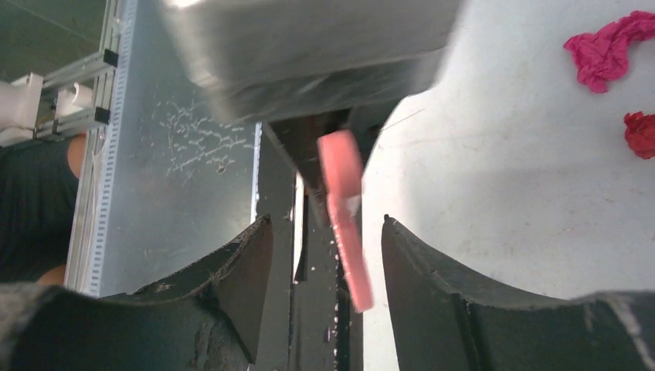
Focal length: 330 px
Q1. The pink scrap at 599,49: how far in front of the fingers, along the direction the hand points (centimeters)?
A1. Roughly 18.6 cm.

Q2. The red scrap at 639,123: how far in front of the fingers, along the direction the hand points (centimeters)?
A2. Roughly 11.5 cm.

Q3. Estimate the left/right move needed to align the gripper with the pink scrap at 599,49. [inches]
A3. About 9.1 in right, I think.

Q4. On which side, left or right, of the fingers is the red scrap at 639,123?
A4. Hmm, right.

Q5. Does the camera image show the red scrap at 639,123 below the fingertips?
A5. No.

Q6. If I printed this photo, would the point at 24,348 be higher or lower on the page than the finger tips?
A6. In the photo, the point at 24,348 appears lower than the finger tips.

